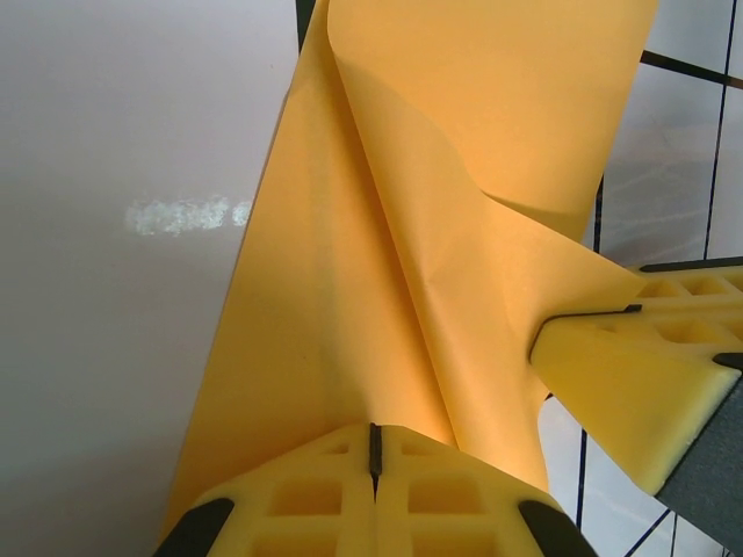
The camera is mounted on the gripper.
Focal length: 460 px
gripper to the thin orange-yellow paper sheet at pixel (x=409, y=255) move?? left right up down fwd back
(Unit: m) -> 0.006 m to the right, 0.039 m up and 0.008 m forward
